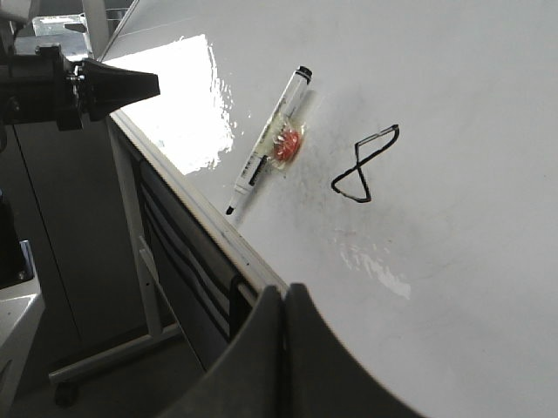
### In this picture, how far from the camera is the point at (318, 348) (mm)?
I'd say 79 mm.

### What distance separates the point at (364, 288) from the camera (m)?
Estimated at 0.268 m.

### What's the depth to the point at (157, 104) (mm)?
I'd estimate 595 mm.

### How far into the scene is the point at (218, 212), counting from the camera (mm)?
It's about 401 mm away.

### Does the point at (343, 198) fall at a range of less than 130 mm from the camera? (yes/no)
No.

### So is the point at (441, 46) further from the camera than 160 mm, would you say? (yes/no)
Yes.

